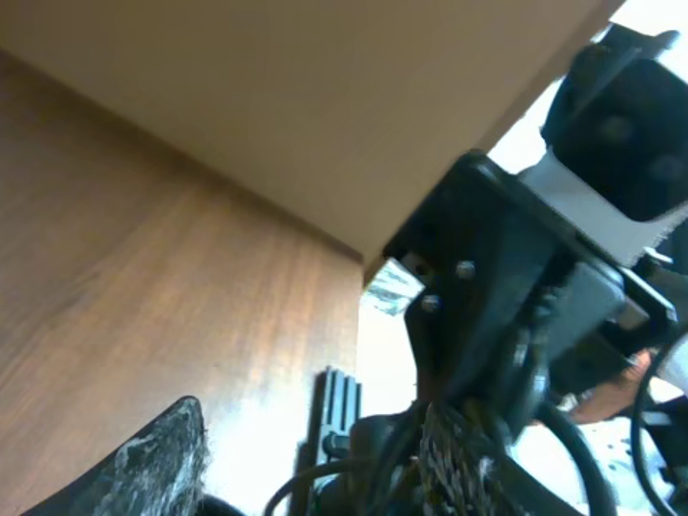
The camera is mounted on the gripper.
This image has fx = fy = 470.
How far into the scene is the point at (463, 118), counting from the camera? 31.6 inches.
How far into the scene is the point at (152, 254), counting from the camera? 25.0 inches.
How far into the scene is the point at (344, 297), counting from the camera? 32.3 inches.
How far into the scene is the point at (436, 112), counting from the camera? 31.5 inches.
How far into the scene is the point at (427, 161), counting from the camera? 33.4 inches.
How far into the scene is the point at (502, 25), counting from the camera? 28.5 inches.
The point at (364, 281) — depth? 37.0 inches.
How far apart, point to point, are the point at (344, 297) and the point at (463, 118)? 14.5 inches.
